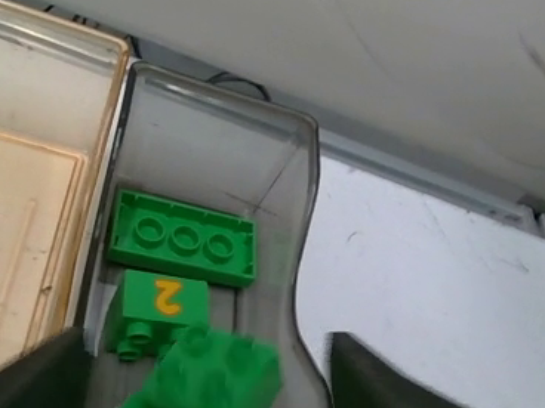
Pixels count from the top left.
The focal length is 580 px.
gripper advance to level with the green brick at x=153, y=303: 4.2cm
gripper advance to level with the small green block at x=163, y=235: 9.1cm
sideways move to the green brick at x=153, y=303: left 2.1cm
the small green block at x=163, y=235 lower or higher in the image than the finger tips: higher
